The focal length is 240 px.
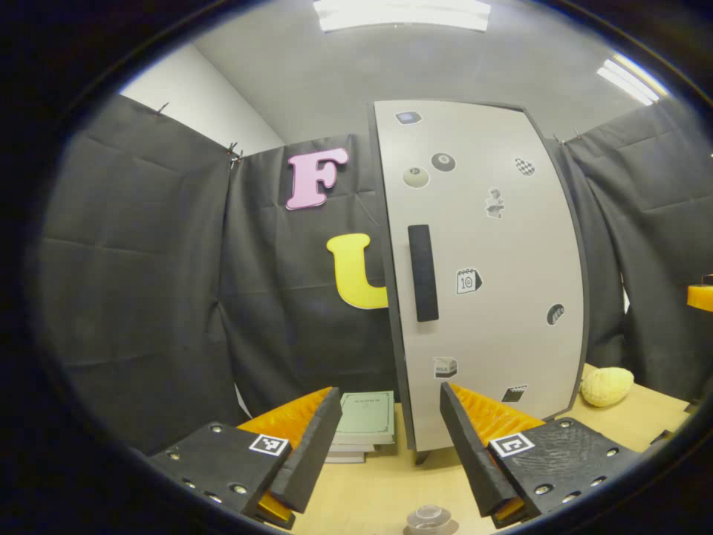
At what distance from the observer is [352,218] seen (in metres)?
0.99

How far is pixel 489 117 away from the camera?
1.176ft

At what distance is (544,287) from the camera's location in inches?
12.28

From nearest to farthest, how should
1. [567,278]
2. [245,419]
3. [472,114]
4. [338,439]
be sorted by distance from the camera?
[567,278] → [472,114] → [338,439] → [245,419]

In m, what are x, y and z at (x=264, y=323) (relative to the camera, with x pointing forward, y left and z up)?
(0.950, 0.407, -0.270)

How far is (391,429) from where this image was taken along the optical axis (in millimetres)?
477

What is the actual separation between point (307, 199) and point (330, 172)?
7.34 inches

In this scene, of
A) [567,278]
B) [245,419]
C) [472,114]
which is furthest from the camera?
[245,419]

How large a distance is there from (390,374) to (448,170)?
862 mm

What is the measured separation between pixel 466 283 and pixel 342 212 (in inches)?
29.77

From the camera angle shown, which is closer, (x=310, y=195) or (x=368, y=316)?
(x=368, y=316)

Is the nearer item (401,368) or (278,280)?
(401,368)

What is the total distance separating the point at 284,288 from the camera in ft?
3.15

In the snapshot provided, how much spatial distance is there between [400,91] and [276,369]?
2.68m

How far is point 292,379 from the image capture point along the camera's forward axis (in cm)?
93.4

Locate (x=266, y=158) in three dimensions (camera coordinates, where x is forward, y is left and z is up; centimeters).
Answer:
(111.0, 51.5, 66.6)

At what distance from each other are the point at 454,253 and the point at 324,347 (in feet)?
2.42

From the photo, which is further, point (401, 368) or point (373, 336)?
point (373, 336)

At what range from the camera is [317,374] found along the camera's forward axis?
2.976ft

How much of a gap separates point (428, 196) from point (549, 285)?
0.28 meters

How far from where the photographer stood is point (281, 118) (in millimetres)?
2017

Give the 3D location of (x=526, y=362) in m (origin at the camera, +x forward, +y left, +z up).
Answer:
(0.311, -0.297, -0.197)

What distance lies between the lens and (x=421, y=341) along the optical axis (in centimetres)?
36.3
